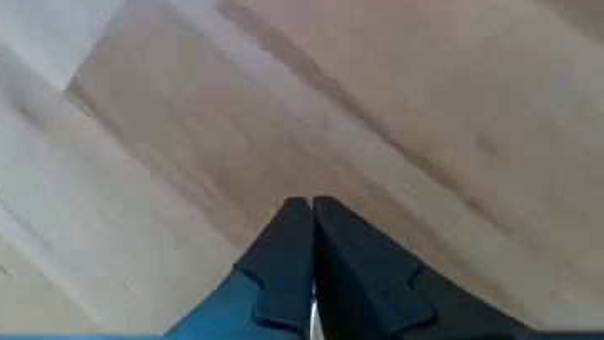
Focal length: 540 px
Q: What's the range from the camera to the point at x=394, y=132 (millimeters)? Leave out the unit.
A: 131
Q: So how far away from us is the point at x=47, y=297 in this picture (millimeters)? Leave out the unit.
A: 151
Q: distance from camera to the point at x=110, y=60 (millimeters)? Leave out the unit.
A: 141
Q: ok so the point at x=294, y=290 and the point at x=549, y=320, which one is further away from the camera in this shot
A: point at x=549, y=320
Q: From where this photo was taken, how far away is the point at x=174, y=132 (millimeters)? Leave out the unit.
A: 140
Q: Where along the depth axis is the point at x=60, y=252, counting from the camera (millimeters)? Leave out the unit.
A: 149
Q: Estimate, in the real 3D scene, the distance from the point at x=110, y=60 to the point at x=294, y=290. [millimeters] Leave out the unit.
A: 99
